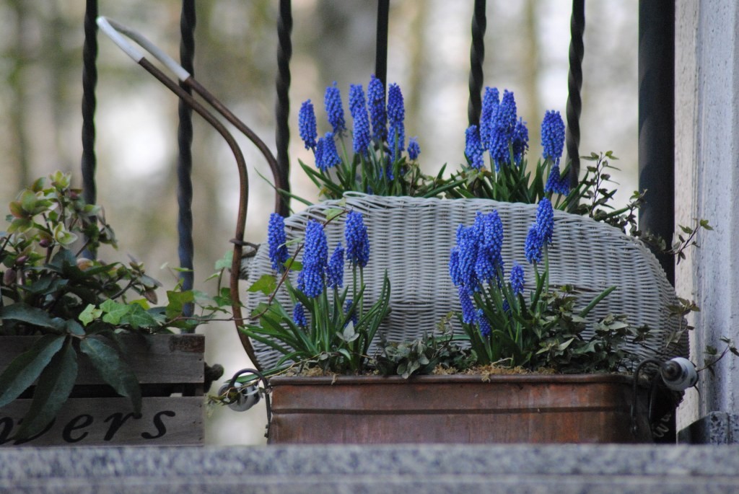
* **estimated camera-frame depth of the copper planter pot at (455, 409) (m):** 1.19
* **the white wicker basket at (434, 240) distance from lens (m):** 1.32
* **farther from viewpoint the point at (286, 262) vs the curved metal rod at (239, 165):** curved metal rod at (239, 165)
